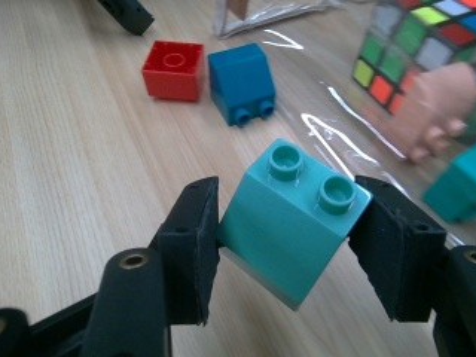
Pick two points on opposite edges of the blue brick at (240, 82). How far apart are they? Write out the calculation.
True size ≈ 4.2 cm
Endpoints: (232, 48), (250, 120)
Size in the image = √((250 - 232)² + (120 - 48)²) = 74 px
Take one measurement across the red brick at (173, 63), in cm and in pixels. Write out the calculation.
True size ≈ 3.6 cm
Endpoints: (170, 98), (175, 42)
Size in the image = √((175 - 170)² + (98 - 42)²) = 56 px
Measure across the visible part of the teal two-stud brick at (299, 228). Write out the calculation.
True size ≈ 2.9 cm
Endpoints: (238, 186), (334, 252)
Size in the image = √((334 - 238)² + (252 - 186)²) = 116 px
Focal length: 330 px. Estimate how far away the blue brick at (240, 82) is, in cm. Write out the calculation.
Depth = focal length × true size / size in the image = 330 × 4.2 / 74 = 18.7 cm
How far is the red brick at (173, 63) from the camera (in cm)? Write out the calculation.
Depth = focal length × true size / size in the image = 330 × 3.6 / 56 = 21.2 cm
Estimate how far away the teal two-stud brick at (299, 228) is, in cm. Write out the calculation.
Depth = focal length × true size / size in the image = 330 × 2.9 / 116 = 8.2 cm
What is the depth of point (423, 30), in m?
0.164
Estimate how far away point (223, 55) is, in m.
0.183
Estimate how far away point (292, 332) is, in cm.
13.3
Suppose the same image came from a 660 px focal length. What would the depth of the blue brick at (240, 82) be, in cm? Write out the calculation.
Depth = focal length × true size / size in the image = 660 × 4.2 / 74 = 37.5 cm
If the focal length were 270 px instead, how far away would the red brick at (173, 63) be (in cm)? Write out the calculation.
Depth = focal length × true size / size in the image = 270 × 3.6 / 56 = 17.4 cm
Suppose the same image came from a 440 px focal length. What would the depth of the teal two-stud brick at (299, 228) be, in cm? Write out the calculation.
Depth = focal length × true size / size in the image = 440 × 2.9 / 116 = 11.0 cm
